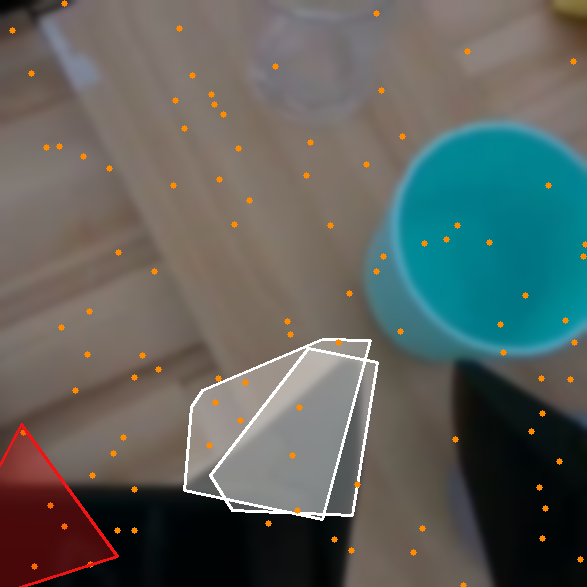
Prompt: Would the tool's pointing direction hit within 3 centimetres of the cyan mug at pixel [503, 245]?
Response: No.

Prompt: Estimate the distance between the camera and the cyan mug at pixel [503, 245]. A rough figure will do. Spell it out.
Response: Twenty-six centimetres.

